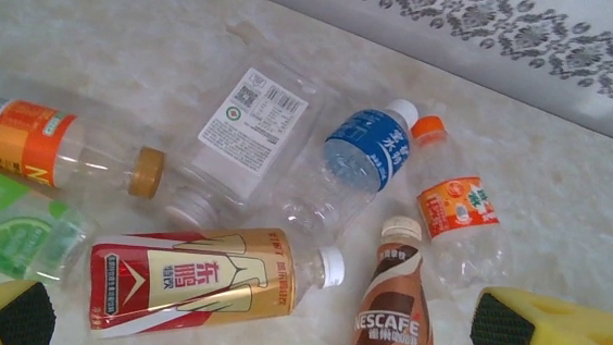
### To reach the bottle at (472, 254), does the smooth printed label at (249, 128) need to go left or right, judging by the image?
right

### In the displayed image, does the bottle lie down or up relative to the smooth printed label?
down

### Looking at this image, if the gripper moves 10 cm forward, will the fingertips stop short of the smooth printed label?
Yes.

